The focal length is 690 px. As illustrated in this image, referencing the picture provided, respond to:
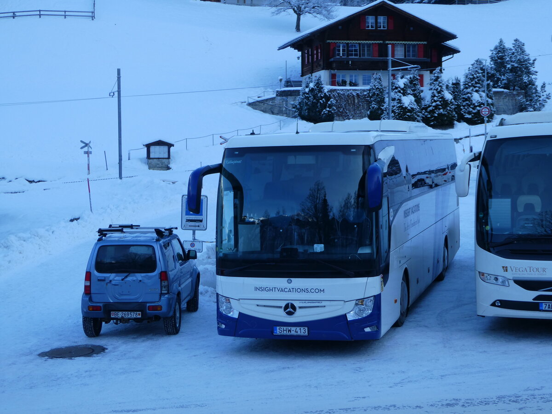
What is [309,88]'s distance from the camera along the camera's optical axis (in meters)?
52.8

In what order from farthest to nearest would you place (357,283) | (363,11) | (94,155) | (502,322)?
(363,11) > (94,155) > (502,322) > (357,283)

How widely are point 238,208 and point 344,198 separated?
152 cm

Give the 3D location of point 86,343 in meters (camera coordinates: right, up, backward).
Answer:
(-3.17, -2.28, -11.57)

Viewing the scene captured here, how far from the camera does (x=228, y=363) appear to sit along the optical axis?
986 cm

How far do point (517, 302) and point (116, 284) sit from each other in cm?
633

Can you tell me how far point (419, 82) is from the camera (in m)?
60.1

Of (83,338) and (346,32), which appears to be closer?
(83,338)

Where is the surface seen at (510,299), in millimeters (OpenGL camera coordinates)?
(3425, -1345, -10086)

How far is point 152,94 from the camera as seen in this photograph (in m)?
62.5

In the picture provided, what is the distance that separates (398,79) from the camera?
51.1 meters

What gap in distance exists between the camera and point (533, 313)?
392 inches

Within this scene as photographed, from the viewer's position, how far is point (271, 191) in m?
9.90

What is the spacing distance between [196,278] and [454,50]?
55654 millimetres

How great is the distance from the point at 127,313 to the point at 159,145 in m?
32.8

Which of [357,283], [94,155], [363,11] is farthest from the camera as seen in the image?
[363,11]

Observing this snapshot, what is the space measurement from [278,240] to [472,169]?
92.9ft

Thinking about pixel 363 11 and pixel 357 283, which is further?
pixel 363 11

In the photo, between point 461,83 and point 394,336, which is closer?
point 394,336

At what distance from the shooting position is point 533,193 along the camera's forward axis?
1008 cm

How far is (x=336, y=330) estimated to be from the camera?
9703 millimetres

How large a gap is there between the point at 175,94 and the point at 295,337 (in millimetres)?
55190

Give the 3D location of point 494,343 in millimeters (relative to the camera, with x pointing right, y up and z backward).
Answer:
(3232, -2022, -10219)
